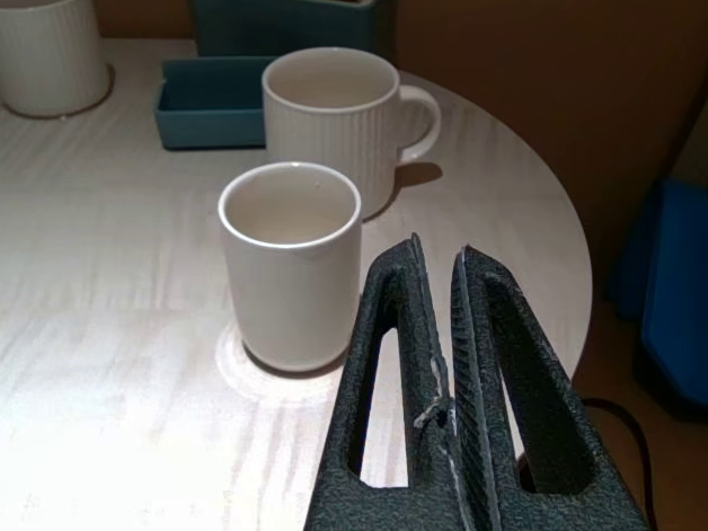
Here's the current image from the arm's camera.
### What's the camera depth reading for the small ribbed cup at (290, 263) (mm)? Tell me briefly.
334 mm from the camera.

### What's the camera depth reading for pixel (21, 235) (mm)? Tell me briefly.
512 mm from the camera.

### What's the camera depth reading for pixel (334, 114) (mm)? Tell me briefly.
447 mm from the camera.

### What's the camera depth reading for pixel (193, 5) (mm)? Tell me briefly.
638 mm from the camera.

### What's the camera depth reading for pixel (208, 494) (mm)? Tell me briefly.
353 mm from the camera.

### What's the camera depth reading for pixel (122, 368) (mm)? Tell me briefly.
418 mm from the camera.

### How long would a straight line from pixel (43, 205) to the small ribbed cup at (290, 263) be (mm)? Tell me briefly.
Just about 286 mm.

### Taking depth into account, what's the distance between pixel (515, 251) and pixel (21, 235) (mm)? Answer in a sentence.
That's roughly 340 mm.

